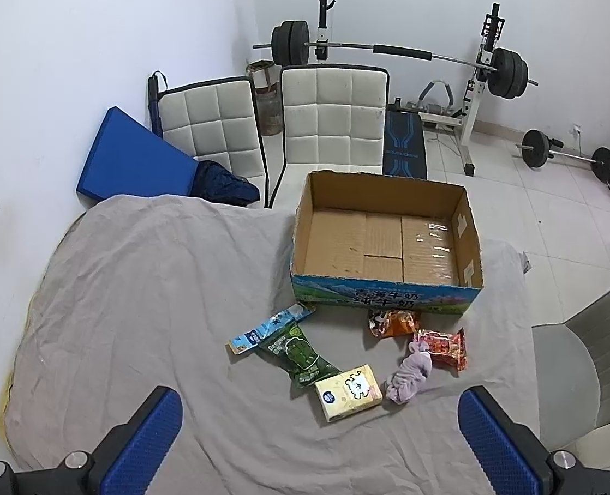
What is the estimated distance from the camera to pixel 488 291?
58.2 centimetres

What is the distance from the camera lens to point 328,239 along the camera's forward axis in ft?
2.153

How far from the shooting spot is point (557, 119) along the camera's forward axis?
176.2 centimetres

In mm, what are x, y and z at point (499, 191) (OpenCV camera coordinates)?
(1133, -360, 1722)

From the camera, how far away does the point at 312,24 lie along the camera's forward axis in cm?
169.7

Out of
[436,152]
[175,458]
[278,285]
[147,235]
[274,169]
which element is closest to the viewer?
[175,458]

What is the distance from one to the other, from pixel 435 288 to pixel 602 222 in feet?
6.869

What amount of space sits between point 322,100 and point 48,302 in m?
1.002

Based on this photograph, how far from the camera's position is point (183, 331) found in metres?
0.560

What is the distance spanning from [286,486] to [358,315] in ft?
1.010

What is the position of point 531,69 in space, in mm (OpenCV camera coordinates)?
(1402, -1202, 1559)

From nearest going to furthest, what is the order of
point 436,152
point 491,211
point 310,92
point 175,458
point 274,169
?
point 175,458 → point 310,92 → point 274,169 → point 491,211 → point 436,152

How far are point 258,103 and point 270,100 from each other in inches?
3.25

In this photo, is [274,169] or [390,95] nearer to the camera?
[274,169]

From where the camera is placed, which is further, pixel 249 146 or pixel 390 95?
pixel 390 95

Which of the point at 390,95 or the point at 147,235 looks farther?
the point at 390,95

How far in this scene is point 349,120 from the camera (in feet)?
3.624

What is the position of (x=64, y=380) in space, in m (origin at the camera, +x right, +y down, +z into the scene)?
(-0.483, 0.243, 0.497)

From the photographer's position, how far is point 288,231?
0.690m

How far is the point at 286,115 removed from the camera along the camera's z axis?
111.2 centimetres

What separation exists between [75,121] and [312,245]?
0.746 metres

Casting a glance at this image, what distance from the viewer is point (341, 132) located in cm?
114.4

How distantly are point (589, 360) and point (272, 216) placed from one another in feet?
3.353
